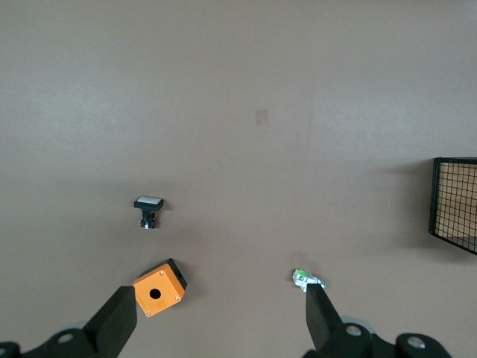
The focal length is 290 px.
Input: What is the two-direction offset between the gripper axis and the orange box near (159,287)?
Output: Left: 14.3 cm, down: 16.9 cm.
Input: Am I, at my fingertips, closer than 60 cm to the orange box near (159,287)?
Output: Yes.
